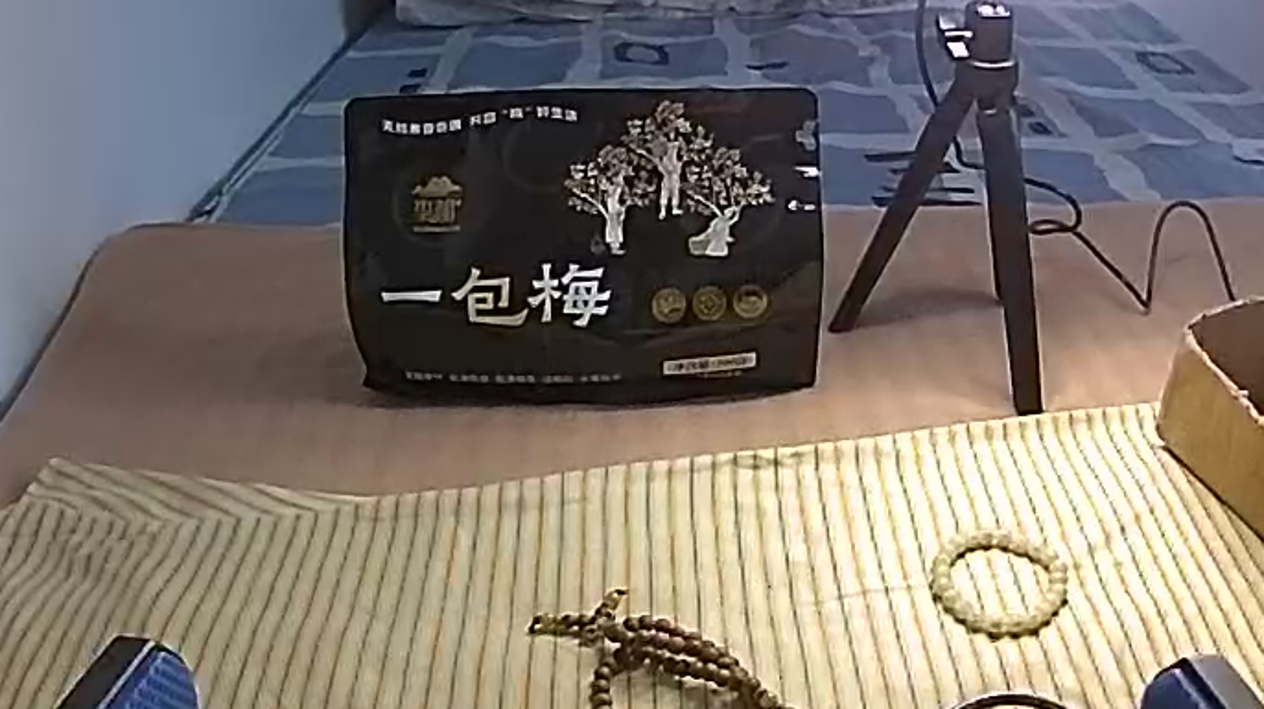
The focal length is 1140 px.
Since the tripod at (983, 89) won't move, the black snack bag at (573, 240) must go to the right in the image to meet it.
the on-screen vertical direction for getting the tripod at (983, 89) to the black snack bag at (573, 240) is down
